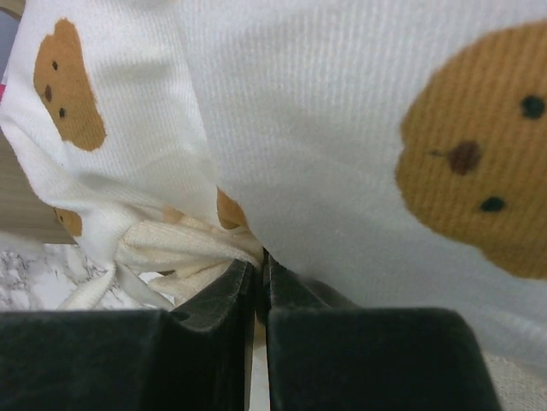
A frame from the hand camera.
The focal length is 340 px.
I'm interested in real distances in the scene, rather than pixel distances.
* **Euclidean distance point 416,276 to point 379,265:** 0.9 centimetres.
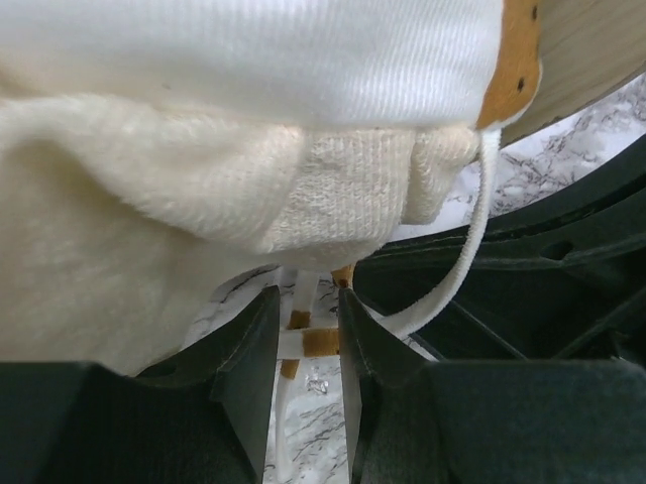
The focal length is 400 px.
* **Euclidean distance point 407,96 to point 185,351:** 7.1 centimetres.
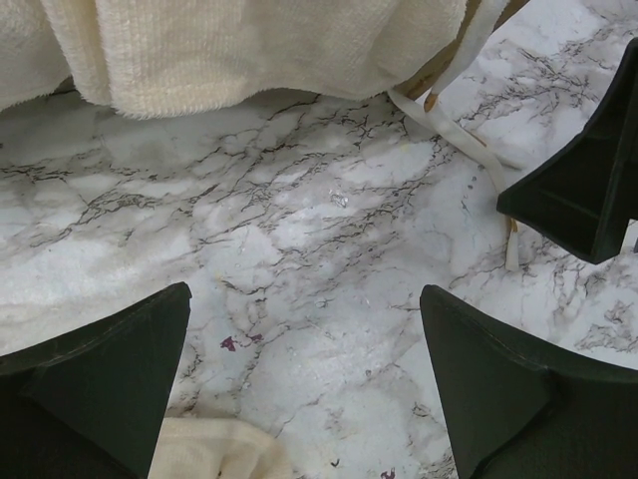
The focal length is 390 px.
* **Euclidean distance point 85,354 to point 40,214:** 16.8 centimetres.
